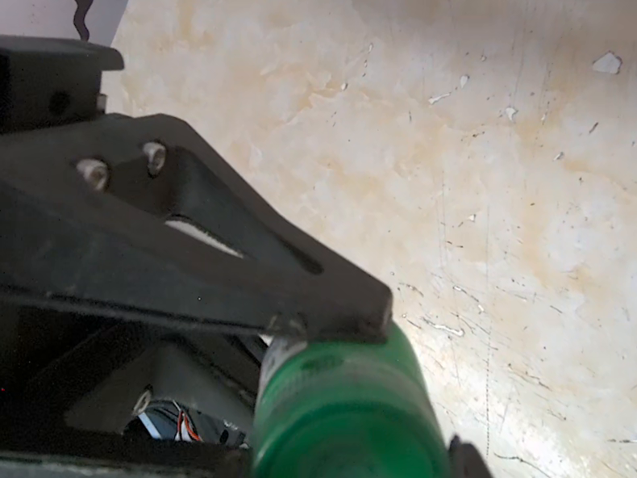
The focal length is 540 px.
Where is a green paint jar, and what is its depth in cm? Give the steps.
Pixel: (351, 469)
Opposite edges: (252, 471), (444, 445)
Span in pixels = √((444 - 252)² + (471 - 445)²) = 194 px
Real span ≈ 3.1 cm
Depth = focal length × real span / span in pixels = 540 × 3.1 / 194 = 8.6 cm
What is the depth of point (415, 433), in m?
0.086
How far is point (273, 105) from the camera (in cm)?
42.6
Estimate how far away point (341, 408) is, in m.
0.085
